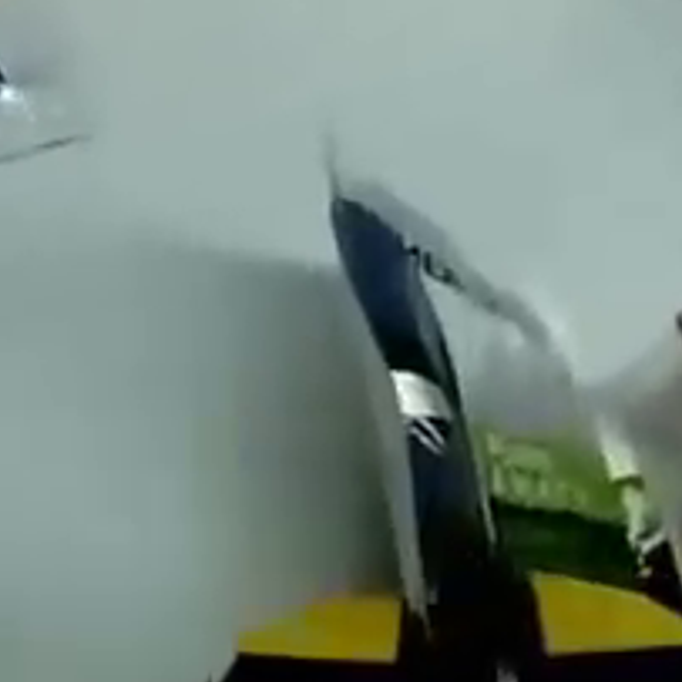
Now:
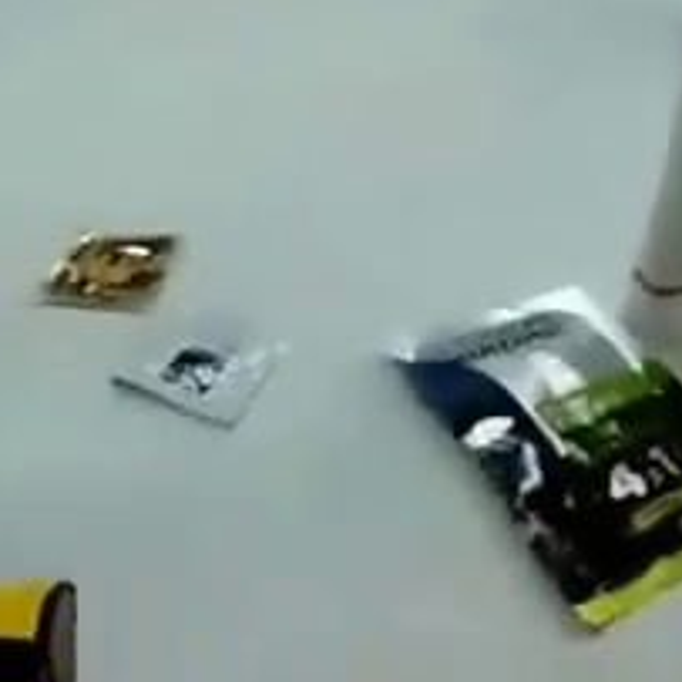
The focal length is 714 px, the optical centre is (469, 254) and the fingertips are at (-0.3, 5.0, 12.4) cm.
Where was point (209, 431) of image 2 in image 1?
out of view
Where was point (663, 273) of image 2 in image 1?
out of view
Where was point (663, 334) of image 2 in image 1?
[665, 428]
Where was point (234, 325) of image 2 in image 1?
[59, 52]
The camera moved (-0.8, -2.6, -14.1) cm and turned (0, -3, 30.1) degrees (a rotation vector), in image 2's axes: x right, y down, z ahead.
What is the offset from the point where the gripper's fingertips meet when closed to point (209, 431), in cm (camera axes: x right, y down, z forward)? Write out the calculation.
In image 1: out of view, so can't triangulate
Depth ≈ 26.7 cm
Right of the camera ≈ -10.4 cm
Down from the camera ≈ 7.1 cm
Offset = (right, down, depth) − fingertips = (-10.4, 7.1, 26.7) − (-0.3, 5.0, 12.4) = (-10.1, 2.1, 14.3) cm
Between the fingers? no
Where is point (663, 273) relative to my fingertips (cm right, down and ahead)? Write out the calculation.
In image 1: out of view, so can't triangulate
Depth ≈ 32.8 cm
Right of the camera ≈ 9.1 cm
Down from the camera ≈ 0.9 cm
Offset = (right, down, depth) − fingertips = (9.1, 0.9, 32.8) − (-0.3, 5.0, 12.4) = (9.4, -4.1, 20.4) cm
Between the fingers? no
